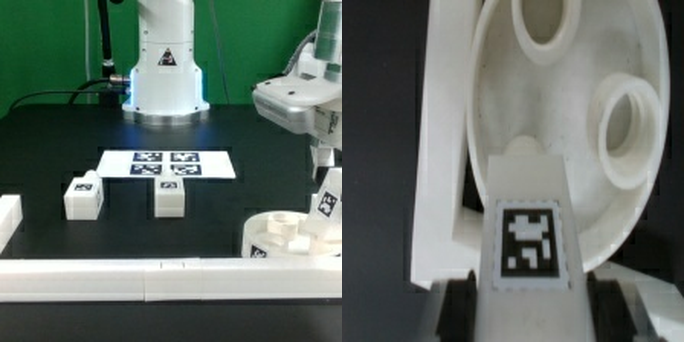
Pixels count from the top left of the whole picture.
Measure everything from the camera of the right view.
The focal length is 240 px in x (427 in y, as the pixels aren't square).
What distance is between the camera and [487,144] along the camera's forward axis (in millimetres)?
144

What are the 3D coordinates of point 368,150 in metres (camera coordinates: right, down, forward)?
(-0.094, -0.006, 0.155)

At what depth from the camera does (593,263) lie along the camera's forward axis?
136 mm

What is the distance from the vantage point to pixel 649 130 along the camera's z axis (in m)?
0.128

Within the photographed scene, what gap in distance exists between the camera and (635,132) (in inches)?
5.46

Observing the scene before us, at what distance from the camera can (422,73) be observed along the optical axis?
148mm

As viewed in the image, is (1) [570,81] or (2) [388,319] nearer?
(1) [570,81]

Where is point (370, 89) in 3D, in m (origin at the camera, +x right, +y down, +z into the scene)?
(-0.089, -0.027, 0.149)

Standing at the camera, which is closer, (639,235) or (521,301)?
(521,301)

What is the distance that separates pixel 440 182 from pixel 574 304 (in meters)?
0.084

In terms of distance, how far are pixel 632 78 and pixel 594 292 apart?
7.6cm

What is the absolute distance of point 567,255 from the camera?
7.9cm

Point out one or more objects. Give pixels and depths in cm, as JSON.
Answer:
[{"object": "seat", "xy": [556, 107], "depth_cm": 14.3}, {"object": "leg", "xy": [532, 229], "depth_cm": 8.4}]

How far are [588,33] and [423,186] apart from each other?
0.103 metres

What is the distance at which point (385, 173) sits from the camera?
0.516 feet

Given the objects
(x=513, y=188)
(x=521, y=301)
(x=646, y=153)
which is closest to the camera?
(x=521, y=301)

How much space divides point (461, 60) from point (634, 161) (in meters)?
0.098

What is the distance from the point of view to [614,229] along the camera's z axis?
13.7 centimetres
